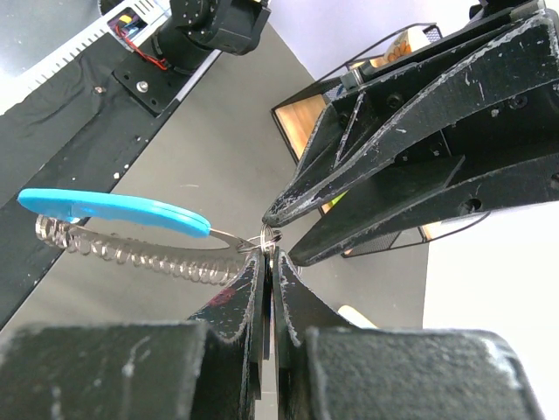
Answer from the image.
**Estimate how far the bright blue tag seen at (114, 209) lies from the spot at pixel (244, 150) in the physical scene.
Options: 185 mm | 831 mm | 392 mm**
392 mm

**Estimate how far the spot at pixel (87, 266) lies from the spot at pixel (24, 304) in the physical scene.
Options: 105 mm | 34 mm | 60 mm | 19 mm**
60 mm

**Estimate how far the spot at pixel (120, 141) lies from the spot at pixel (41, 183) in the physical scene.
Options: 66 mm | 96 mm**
96 mm

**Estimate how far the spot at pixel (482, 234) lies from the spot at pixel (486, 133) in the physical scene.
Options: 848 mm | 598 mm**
848 mm

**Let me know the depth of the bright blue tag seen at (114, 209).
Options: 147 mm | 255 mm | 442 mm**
147 mm

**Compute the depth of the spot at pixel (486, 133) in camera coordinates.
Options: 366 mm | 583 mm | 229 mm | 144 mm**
144 mm

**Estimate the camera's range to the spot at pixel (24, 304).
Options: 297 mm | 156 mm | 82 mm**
297 mm

